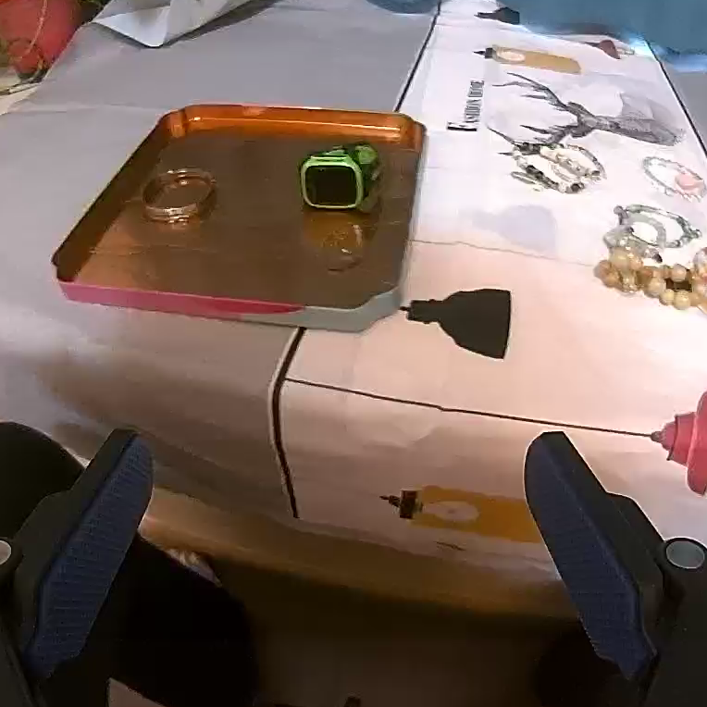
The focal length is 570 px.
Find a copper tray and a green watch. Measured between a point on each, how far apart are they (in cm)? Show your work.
Copper tray: at (268, 258), depth: about 39.0 cm
Green watch: at (341, 179), depth: about 40.9 cm
Difference across the image: about 7.7 cm
Depth difference = 40.9 - 39.0 = 1.9 cm
Total distance = sqrt(difference across the image^2 + depth difference^2) = sqrt(7.7^2 + 1.9^2) = 7.9 cm
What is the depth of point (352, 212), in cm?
42.2
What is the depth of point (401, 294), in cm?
34.8
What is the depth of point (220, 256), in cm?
39.5
